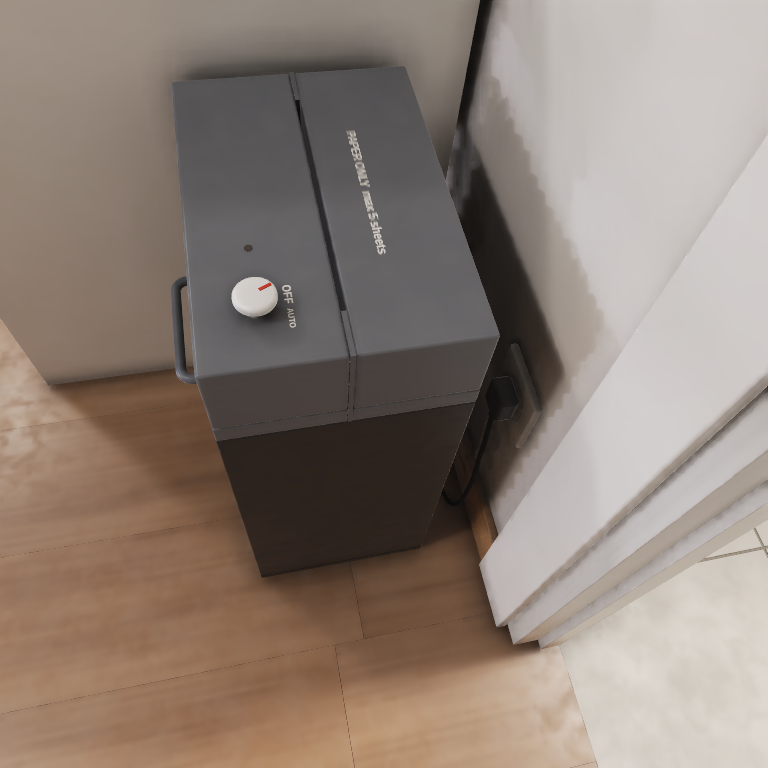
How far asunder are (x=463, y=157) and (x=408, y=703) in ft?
2.19

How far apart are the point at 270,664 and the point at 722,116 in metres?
0.77

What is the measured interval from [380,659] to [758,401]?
0.64 m

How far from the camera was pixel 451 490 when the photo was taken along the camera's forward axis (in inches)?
38.92

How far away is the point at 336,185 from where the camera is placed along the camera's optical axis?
1.843ft

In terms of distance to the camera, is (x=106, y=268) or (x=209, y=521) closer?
(x=106, y=268)

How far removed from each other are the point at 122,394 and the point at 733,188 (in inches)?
35.64

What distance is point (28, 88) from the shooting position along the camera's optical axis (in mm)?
626

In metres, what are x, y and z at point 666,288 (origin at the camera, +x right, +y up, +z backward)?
(0.172, 0.058, -0.412)

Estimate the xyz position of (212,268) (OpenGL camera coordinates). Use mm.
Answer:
(-129, 87, -509)

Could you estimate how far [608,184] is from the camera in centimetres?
49.1

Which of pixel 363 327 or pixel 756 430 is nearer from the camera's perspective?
pixel 756 430

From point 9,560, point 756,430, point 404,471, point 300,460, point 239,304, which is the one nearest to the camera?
point 756,430

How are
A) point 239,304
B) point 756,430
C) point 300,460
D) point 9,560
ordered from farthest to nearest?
point 9,560 > point 300,460 > point 239,304 > point 756,430

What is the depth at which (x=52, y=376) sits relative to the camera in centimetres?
101.2

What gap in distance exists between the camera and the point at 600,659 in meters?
0.88

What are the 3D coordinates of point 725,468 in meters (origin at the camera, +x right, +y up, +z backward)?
(0.205, -0.051, -0.407)

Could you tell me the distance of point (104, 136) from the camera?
685 millimetres

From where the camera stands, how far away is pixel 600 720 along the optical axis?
84.5cm

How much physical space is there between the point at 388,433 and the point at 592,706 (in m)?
0.51

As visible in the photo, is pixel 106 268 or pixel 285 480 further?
pixel 106 268

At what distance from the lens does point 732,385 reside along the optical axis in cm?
36.6

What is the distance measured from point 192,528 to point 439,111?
2.051ft
